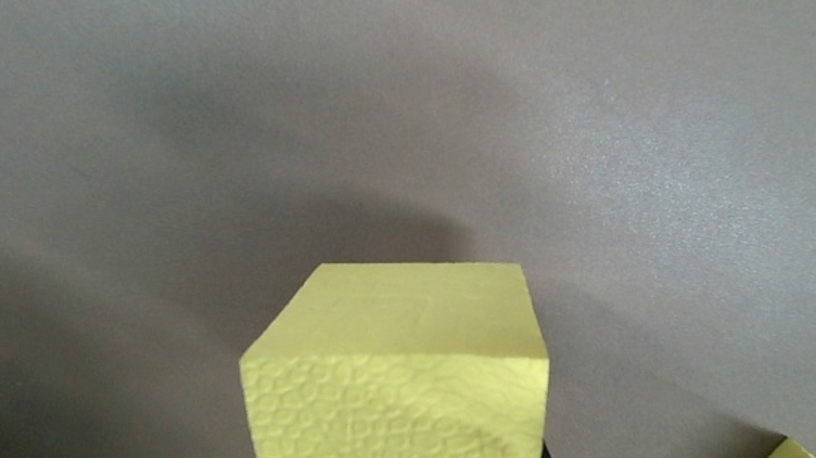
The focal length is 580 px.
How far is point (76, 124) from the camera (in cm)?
21.2
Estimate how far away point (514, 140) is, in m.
0.205
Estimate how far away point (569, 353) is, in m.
0.217
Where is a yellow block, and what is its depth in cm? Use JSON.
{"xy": [396, 381], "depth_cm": 10.9}
